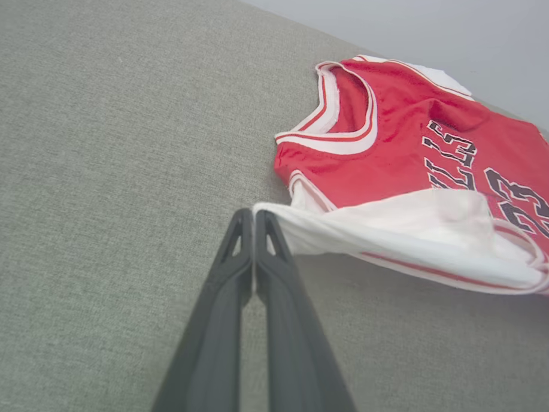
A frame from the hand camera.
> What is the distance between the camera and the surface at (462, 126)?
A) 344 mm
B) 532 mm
A)
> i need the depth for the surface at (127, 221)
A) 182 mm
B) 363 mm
A)
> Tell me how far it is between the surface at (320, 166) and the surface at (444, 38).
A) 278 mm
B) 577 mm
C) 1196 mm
B)
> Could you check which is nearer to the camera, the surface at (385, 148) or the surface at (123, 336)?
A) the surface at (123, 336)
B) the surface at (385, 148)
A)
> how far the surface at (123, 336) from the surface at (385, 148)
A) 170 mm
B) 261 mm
B)
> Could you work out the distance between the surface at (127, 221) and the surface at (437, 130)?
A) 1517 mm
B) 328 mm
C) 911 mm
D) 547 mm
B)
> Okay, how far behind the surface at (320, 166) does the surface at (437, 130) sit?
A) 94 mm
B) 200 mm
A)
